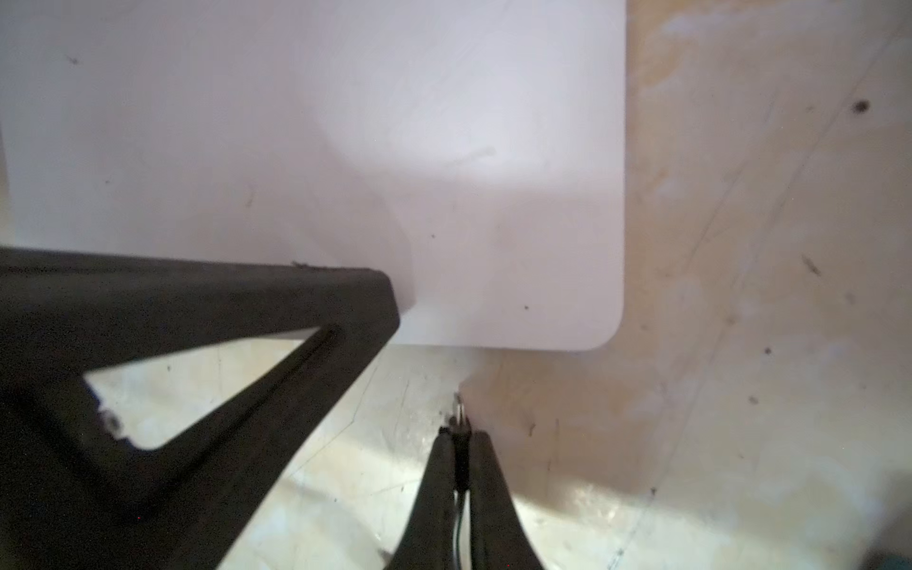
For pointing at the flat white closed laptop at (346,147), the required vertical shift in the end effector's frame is up.
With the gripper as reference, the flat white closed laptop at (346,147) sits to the left.
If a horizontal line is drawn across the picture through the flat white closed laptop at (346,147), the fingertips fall below it.
